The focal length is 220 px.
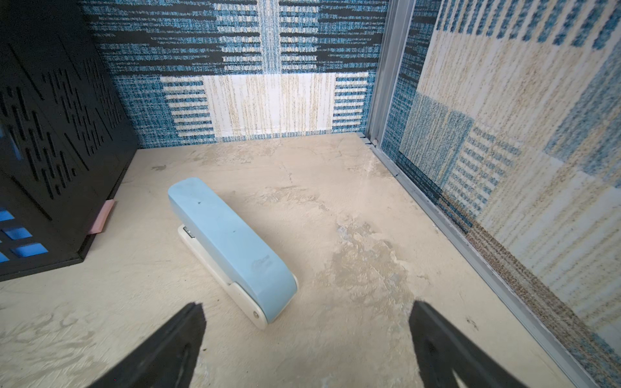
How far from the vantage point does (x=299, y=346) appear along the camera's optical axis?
0.18 m

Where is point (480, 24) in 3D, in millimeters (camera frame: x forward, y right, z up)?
(269, 215, 194)

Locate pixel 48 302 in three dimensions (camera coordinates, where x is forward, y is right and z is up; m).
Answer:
(0.195, -0.232, -0.092)

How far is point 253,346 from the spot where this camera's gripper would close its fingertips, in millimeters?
112

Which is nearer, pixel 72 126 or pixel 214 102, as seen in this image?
pixel 72 126

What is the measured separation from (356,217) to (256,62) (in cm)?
32.0

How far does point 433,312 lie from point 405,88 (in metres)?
0.43

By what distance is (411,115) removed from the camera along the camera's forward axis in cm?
41.2

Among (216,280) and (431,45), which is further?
(431,45)

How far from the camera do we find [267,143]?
43.1cm

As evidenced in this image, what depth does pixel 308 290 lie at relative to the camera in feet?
0.69

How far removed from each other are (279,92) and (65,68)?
0.976 ft

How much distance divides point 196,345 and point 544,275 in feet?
1.10

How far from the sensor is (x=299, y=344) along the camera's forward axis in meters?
0.18

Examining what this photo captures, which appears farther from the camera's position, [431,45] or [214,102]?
[214,102]

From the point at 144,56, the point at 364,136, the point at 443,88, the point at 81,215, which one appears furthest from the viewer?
the point at 364,136

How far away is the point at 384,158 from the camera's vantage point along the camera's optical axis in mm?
416

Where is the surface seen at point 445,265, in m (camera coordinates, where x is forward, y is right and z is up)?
(0.237, 0.150, -0.075)

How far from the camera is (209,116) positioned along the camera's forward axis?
0.44 m

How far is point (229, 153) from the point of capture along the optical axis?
1.314 feet

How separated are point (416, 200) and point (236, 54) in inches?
14.94

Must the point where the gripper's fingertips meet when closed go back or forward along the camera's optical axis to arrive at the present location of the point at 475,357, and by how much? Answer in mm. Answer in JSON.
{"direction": "back", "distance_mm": 31}

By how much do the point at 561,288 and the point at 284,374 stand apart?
285 mm

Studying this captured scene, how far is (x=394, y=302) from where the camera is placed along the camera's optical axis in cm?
20.5

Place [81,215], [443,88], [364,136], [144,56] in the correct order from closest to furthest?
[81,215] → [443,88] → [144,56] → [364,136]

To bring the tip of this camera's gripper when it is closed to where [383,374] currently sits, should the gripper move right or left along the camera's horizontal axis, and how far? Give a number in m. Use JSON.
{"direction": "right", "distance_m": 0.057}

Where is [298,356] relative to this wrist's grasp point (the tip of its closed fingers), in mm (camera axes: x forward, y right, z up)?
(77, -7, -70)
